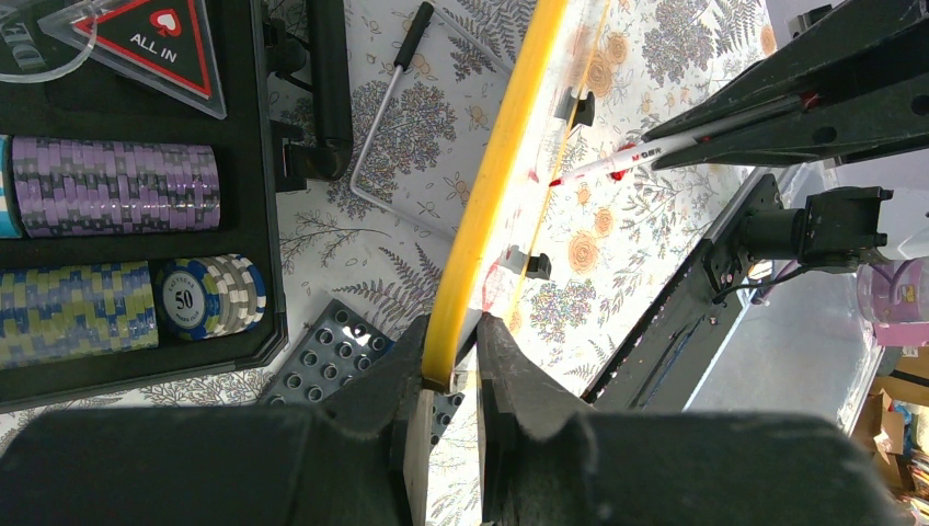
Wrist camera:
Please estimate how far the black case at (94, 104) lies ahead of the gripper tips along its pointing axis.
about 4.0 inches

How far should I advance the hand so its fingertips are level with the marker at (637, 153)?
about 4.8 inches

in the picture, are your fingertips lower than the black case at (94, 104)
yes

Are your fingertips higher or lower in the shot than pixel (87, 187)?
lower

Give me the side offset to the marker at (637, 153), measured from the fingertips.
3.6 inches to the right

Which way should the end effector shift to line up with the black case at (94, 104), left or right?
left

